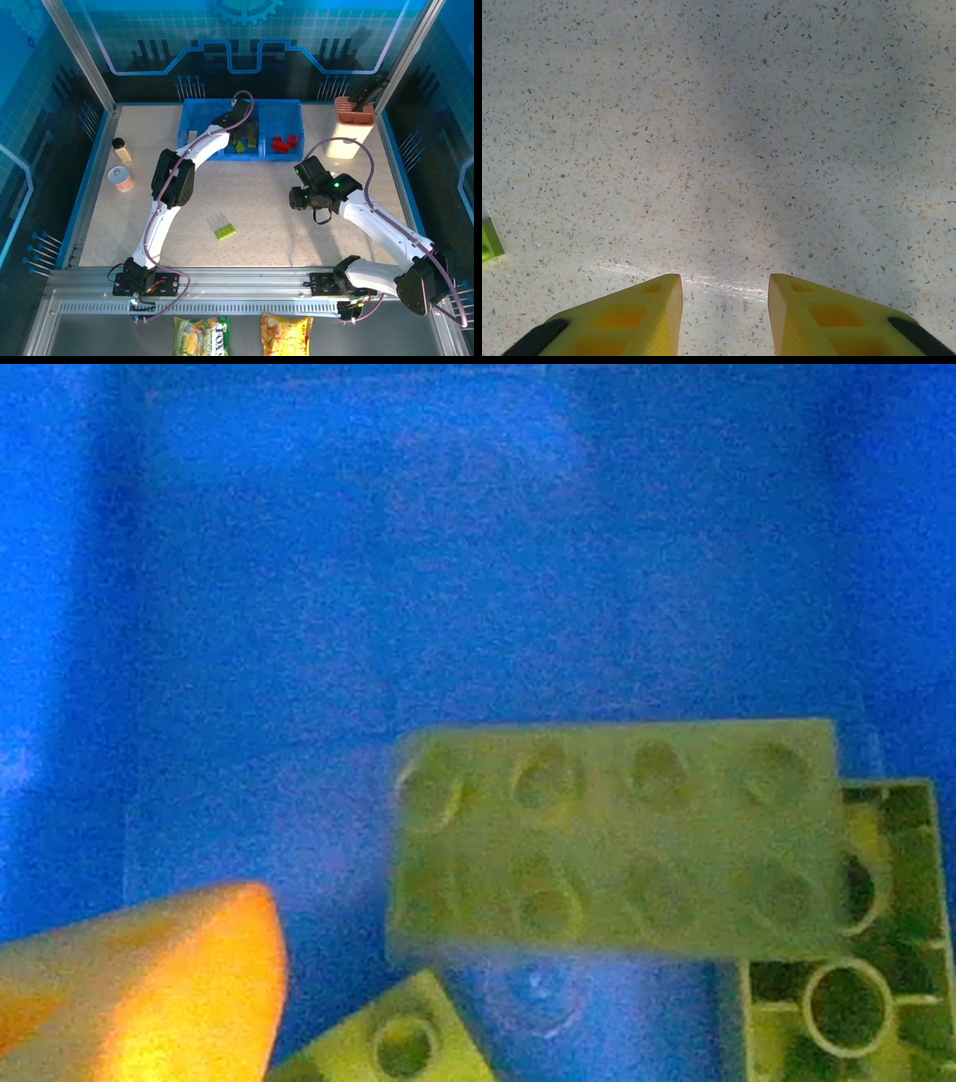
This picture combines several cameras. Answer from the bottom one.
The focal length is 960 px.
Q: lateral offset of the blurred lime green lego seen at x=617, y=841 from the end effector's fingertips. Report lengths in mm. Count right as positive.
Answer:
-1
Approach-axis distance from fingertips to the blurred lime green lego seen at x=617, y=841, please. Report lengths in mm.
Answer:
37
